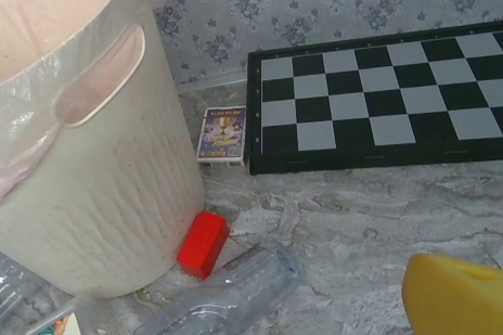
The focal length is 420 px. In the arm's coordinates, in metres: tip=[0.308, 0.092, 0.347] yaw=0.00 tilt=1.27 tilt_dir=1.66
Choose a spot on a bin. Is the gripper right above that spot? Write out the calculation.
Bin: at (97, 210)
Going straight down, the gripper lands: below the picture
Gap right in the picture ≈ -0.123 m
Gap up in the picture ≈ 0.147 m
Picture right, in the arm's axes = (cos(yaw), sin(yaw)) = (cos(0.00), sin(0.00)) = (1.000, 0.000)
Picture up, in the arm's axes = (-sin(yaw), cos(yaw)) = (0.000, 1.000)
Move = gap right × picture right + gap up × picture up = -0.123 × (1.000, 0.000) + 0.147 × (0.000, 1.000) = (-0.123, 0.147) m
New position = tip + move = (0.308, 0.092) + (-0.123, 0.147) = (0.185, 0.239) m
Distance to move = √((-0.123)² + 0.147²) = 0.192 m
Lined up (within 0.02 m)? 0.192 ≥ 0.02, so no
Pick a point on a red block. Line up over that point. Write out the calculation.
Red block: at (207, 234)
Going straight down, the gripper lands: below the picture
Gap right in the picture ≈ -0.067 m
Gap up in the picture ≈ 0.191 m
Picture right, in the arm's axes = (cos(yaw), sin(yaw)) = (cos(0.00), sin(0.00)) = (1.000, 0.000)
Picture up, in the arm's axes = (-sin(yaw), cos(yaw)) = (0.000, 1.000)
Move = gap right × picture right + gap up × picture up = -0.067 × (1.000, 0.000) + 0.191 × (0.000, 1.000) = (-0.067, 0.191) m
New position = tip + move = (0.308, 0.092) + (-0.067, 0.191) = (0.241, 0.283) m
Distance to move = √((-0.067)² + 0.191²) = 0.202 m
Lined up before the move (within 0.02 m)? 0.202 ≥ 0.02, so no
